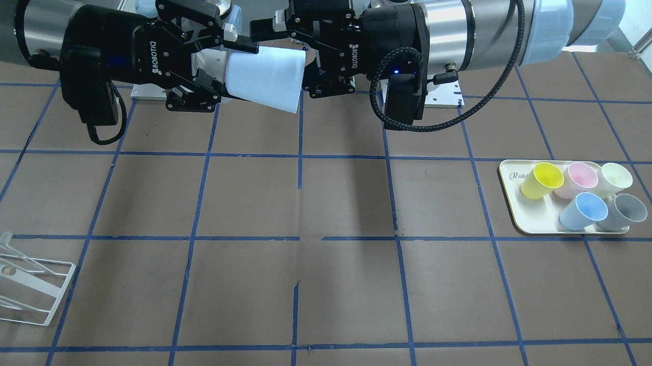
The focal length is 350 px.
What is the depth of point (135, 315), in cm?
74.7
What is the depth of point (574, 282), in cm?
83.1
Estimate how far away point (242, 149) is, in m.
0.97
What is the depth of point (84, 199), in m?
0.88
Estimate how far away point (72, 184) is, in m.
0.90
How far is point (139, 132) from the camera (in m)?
0.99
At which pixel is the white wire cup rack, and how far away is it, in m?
(30, 293), 0.752 m
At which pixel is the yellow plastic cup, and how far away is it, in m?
(544, 178), 0.919 m
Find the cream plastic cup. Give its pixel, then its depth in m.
(612, 179), 0.920 m
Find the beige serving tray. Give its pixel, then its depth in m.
(543, 214), 0.909 m
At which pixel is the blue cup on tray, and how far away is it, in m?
(587, 209), 0.872 m
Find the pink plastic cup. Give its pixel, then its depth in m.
(578, 177), 0.918 m
